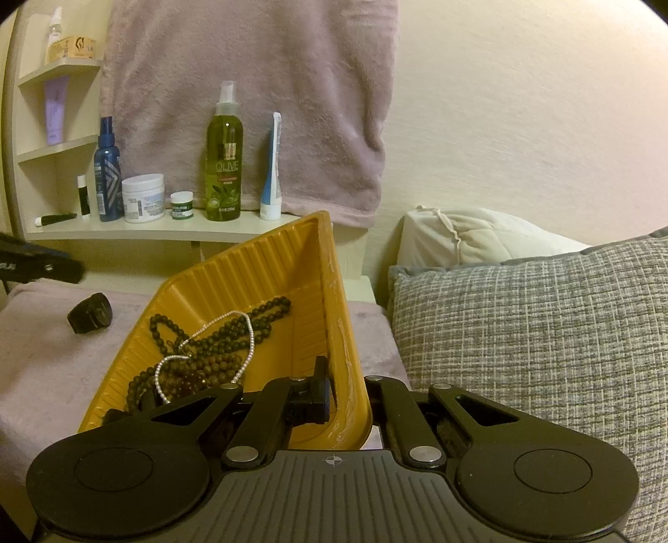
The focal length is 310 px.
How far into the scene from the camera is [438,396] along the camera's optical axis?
8.0 centimetres

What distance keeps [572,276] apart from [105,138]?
0.563 metres

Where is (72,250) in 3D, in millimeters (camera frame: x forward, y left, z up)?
(420, 481, 74)

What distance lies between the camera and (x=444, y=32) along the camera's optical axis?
316 mm

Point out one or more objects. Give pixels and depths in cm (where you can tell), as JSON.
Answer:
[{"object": "pink blanket", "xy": [42, 355]}, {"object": "thin silver-bead chain", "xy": [251, 338]}, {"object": "black watch", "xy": [91, 318], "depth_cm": 28.1}, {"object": "grey pillow", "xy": [522, 334], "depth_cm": 23.2}, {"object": "yellow ribbed plastic tray", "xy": [251, 267], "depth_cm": 30.0}, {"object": "shelf", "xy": [159, 228], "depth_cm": 33.6}]

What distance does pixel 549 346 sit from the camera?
21.1cm

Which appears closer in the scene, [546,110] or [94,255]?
[546,110]

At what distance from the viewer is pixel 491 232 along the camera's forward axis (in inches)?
13.59

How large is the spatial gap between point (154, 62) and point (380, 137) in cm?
32.8

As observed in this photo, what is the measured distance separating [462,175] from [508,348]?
0.305 m

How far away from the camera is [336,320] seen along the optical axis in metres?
0.133

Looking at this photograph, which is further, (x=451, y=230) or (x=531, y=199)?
(x=531, y=199)

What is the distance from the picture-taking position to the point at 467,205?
1.502 ft

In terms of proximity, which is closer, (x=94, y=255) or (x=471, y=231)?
(x=471, y=231)

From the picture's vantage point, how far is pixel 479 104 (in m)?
0.375

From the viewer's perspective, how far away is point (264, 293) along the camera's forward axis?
1.020ft

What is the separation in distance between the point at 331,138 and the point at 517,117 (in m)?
0.305

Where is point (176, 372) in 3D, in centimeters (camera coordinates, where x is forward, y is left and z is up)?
(22.1, 12.7, -6.5)
